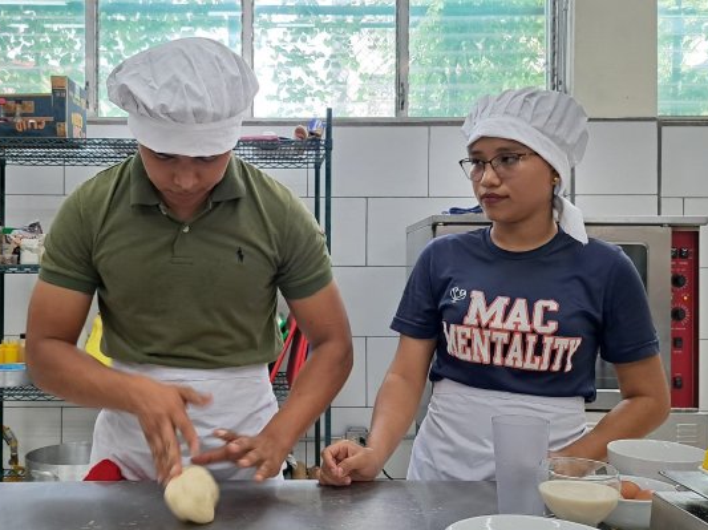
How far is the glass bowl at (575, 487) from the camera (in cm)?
81.3
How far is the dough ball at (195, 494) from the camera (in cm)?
92.9
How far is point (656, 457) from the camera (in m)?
0.951
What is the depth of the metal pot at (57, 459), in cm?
270.3
